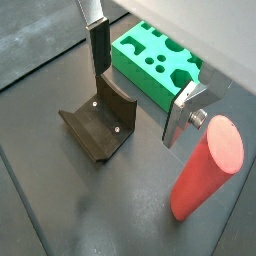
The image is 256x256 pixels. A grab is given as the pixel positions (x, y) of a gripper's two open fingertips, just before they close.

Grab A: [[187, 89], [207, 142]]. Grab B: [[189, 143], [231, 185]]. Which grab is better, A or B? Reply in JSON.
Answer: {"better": "B", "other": "finger_hits_object"}

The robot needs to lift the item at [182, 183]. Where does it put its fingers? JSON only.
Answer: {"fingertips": [[199, 124], [227, 205]]}

